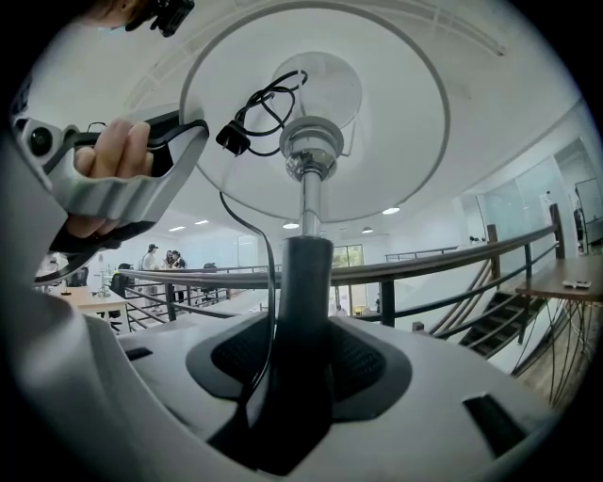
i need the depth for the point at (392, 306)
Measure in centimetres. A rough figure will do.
52

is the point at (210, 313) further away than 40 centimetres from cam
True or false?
true

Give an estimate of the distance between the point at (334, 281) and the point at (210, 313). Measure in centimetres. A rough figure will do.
81

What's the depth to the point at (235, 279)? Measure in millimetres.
728

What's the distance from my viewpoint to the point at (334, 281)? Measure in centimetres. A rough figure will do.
63

